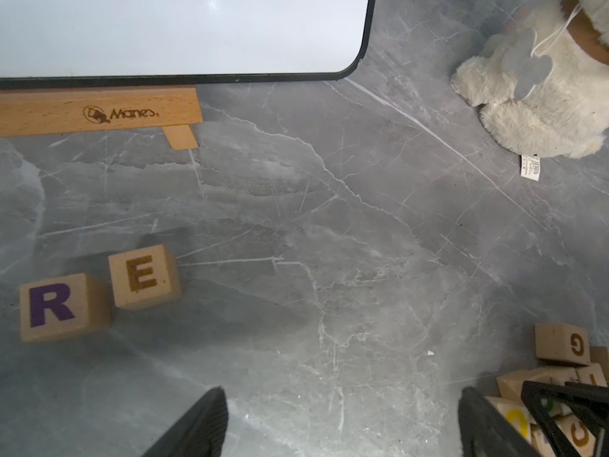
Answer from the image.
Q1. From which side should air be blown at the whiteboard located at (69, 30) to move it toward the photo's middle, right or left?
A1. Left.

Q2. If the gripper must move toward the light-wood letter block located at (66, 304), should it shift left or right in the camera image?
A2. Left.

